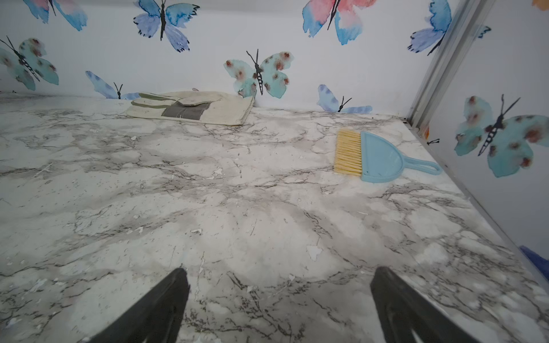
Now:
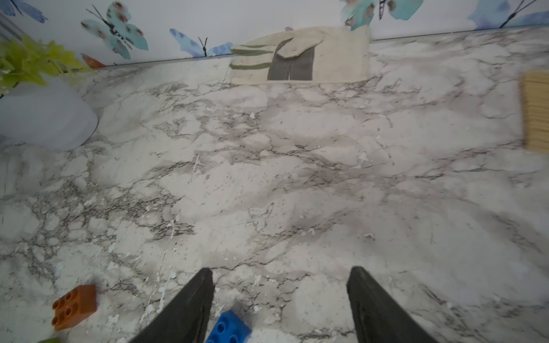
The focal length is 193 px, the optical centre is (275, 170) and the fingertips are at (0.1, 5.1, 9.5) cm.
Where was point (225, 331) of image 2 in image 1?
out of view
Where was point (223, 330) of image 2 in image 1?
out of view
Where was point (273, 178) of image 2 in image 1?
[124, 184]
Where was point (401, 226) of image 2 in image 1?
[230, 222]
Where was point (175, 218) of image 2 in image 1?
out of view
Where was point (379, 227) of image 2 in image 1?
[210, 223]
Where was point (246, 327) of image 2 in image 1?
out of view
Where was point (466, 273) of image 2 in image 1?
[272, 258]
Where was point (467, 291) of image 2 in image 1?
[269, 273]
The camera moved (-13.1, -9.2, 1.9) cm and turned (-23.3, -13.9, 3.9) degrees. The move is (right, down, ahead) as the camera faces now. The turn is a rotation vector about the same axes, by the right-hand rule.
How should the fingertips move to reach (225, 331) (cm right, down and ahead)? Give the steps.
Same point in image 1: out of view, so can't triangulate
Depth ≈ 18.2 cm
Right of the camera ≈ -4.8 cm
Down from the camera ≈ 14.2 cm
Offset = (right, down, depth) - fingertips = (-4.8, 14.2, 18.2) - (0.1, 5.1, 9.5) = (-4.9, 9.1, 8.7) cm
Between the fingers? no
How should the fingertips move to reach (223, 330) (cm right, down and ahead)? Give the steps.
Same point in image 1: out of view, so can't triangulate
Depth ≈ 18.1 cm
Right of the camera ≈ -4.9 cm
Down from the camera ≈ 14.0 cm
Offset = (right, down, depth) - fingertips = (-4.9, 14.0, 18.1) - (0.1, 5.1, 9.5) = (-5.0, 8.9, 8.6) cm
Between the fingers? no
